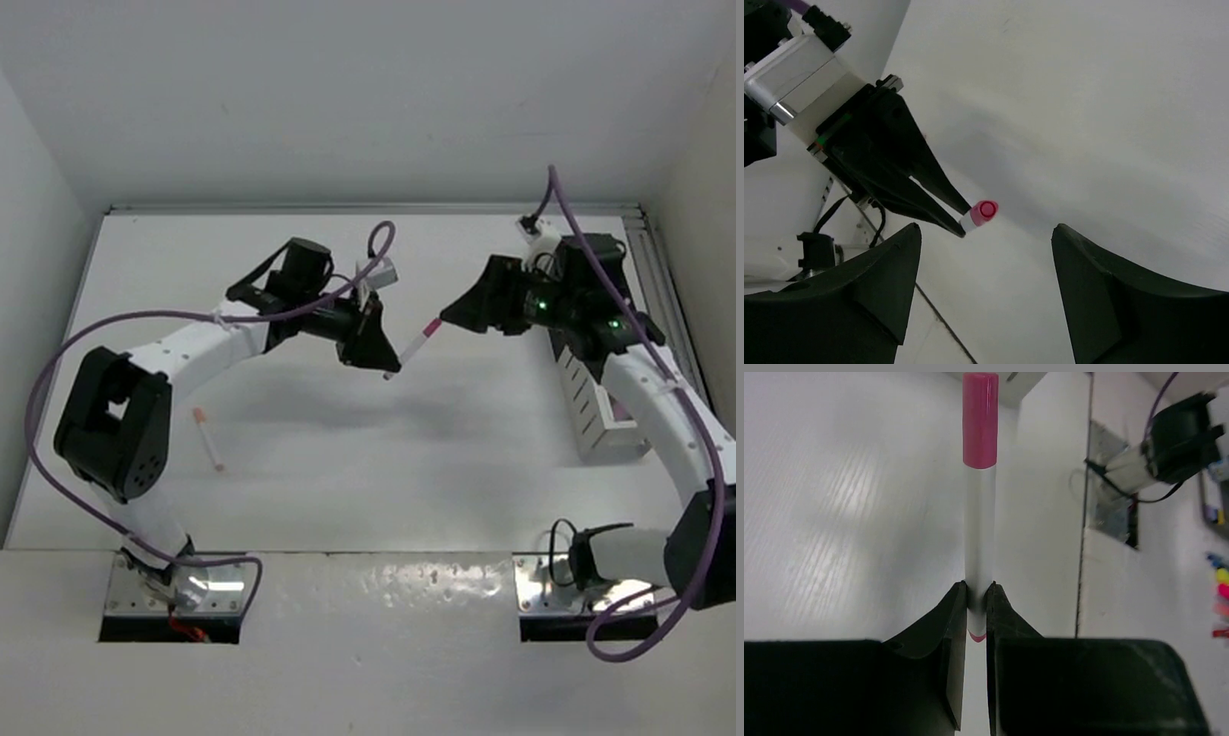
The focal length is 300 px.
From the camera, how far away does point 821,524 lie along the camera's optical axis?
10.61 inches

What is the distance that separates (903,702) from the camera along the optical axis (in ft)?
0.147

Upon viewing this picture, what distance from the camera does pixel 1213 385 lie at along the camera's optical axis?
0.623m

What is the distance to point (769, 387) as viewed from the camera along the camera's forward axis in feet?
0.893

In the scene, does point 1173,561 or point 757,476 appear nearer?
point 757,476

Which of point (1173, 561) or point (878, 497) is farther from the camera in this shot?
point (1173, 561)

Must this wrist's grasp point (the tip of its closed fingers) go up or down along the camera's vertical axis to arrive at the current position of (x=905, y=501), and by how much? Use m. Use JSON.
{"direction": "up", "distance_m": 0.075}

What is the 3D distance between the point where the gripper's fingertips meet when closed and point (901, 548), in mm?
175

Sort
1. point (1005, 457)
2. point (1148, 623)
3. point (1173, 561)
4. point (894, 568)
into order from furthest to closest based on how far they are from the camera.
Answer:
point (1173, 561), point (1148, 623), point (1005, 457), point (894, 568)

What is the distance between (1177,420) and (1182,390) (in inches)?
15.90

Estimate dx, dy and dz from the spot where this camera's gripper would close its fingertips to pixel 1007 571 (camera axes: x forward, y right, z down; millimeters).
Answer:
(212, 28, 3)

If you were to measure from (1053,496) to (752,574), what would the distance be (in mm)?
357

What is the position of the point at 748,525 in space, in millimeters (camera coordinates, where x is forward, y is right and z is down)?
(242, -198, -24)

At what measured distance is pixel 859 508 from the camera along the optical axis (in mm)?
289

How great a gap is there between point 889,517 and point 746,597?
0.134 m

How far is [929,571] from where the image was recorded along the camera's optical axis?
31.2 centimetres

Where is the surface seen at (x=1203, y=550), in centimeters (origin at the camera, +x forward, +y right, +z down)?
(61.4, 44.7, -0.8)

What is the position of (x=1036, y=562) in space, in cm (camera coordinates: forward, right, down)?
(38.6, 6.1, 1.1)

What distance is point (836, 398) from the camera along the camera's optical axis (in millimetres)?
301

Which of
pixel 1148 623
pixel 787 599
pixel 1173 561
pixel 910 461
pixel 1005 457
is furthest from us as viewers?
pixel 1173 561

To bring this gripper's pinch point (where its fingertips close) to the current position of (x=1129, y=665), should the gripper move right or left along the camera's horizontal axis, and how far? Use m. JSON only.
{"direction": "right", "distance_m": 0.022}

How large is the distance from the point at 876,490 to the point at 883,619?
5.09 inches

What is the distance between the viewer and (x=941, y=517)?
33.2 cm

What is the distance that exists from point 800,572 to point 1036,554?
0.858 ft

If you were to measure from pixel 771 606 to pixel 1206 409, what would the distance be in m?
0.492

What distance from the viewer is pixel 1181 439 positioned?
356 mm
